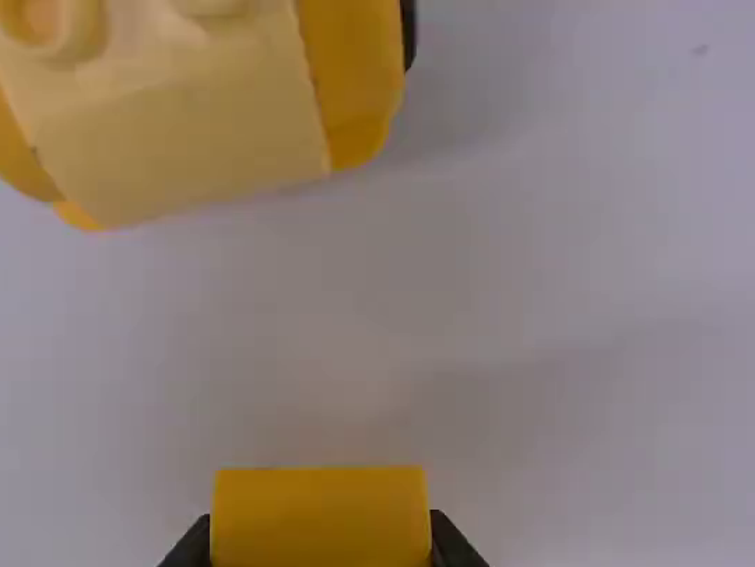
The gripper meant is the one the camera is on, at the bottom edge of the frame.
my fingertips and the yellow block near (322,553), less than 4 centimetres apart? yep
